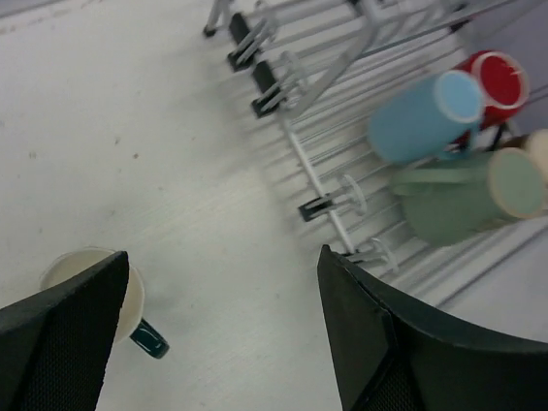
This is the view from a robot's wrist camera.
Q1. If a printer prints this photo starting from its bottom edge, which of the light blue cup or the sage green mug gets printed first?
(A) the light blue cup
(B) the sage green mug
A1. B

Q2. Drag the sage green mug horizontally toward the nearest side edge of the frame. Which of its sides is at the front, left or right?
(A) left
(B) right
A2. B

Q3. Trimming the image from the top edge downward, which of the light blue cup or the sage green mug stays visible longer?
(A) the light blue cup
(B) the sage green mug
A3. B

